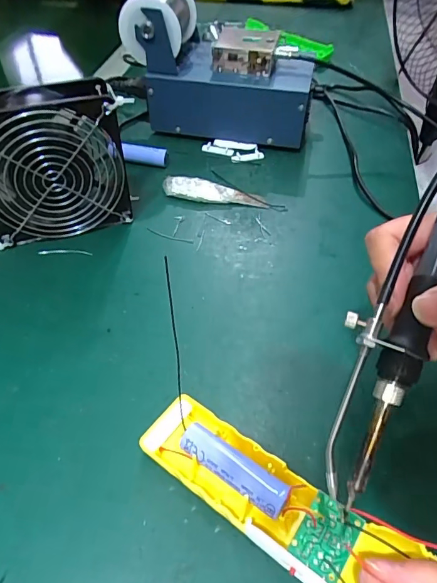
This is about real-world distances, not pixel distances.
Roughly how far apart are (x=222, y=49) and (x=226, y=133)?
8.5cm

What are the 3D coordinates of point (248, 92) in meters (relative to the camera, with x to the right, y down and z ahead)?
(0.032, -0.210, 0.454)

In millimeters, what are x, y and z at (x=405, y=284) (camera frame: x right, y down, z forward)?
(91, -3, 210)

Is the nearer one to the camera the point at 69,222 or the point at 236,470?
the point at 236,470

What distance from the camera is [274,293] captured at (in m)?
0.360

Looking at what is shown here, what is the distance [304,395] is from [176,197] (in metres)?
0.239

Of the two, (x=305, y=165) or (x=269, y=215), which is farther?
(x=305, y=165)

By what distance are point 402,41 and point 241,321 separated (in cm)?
50.1

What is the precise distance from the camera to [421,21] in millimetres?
579

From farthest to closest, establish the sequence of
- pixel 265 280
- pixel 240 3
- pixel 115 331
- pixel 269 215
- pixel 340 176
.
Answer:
pixel 240 3 → pixel 340 176 → pixel 269 215 → pixel 265 280 → pixel 115 331

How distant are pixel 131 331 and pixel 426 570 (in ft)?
0.751

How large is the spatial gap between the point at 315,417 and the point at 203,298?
128mm

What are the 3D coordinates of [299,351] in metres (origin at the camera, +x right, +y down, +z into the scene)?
(0.060, 0.045, 0.322)

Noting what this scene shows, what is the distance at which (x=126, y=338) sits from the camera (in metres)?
0.324

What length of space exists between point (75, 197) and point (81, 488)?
0.765 ft

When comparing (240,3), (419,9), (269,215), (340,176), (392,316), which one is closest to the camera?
(392,316)

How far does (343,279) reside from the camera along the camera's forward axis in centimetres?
36.9

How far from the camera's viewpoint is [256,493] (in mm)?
224

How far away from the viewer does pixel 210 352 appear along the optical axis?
31.8 cm

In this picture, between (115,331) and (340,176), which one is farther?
(340,176)

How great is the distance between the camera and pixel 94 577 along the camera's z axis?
8.82 inches

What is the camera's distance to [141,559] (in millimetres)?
231

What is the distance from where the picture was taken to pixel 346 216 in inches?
16.48
